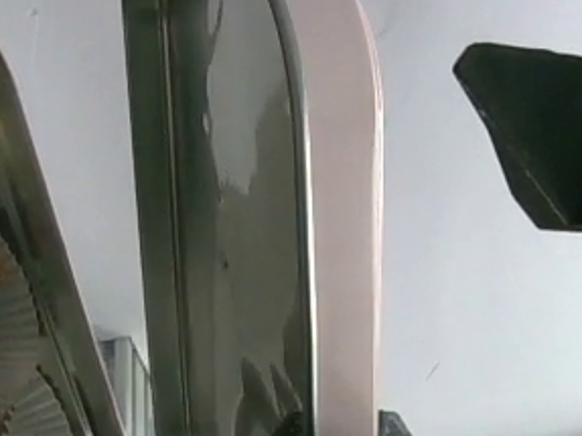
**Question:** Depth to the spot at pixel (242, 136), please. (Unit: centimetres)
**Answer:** Somewhere near 18.4 cm.

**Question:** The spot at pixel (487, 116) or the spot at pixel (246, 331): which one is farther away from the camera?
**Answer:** The spot at pixel (487, 116), I'd say.

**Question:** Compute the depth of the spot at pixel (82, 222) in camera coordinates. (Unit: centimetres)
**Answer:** Its depth is about 51.1 cm.

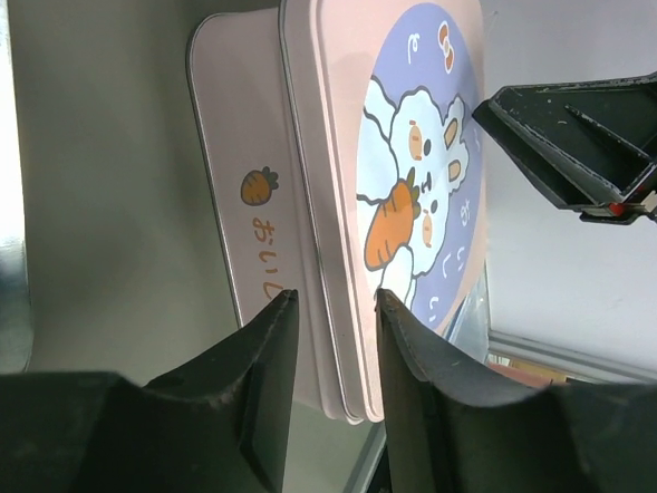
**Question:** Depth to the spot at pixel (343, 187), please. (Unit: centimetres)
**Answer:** Somewhere near 14.5 cm.

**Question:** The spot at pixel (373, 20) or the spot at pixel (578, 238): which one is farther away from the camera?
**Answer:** The spot at pixel (578, 238), I'd say.

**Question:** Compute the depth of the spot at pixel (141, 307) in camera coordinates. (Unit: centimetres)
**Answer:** Its depth is about 15.4 cm.

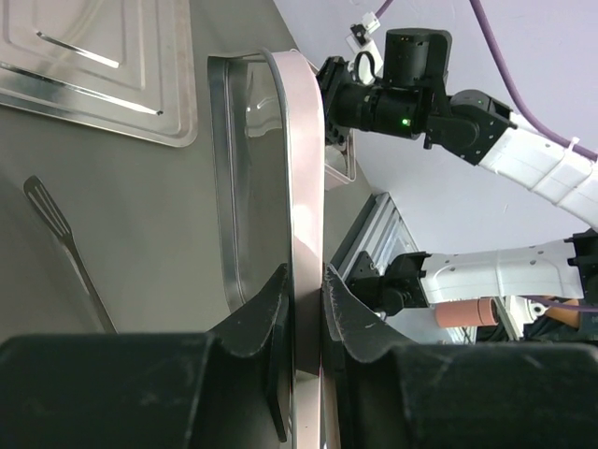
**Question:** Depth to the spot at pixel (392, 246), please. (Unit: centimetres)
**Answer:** Somewhere near 83.6 cm.

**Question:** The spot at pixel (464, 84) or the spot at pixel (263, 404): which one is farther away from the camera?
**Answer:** The spot at pixel (464, 84), I'd say.

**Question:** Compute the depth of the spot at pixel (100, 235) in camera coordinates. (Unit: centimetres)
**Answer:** Its depth is about 35.1 cm.

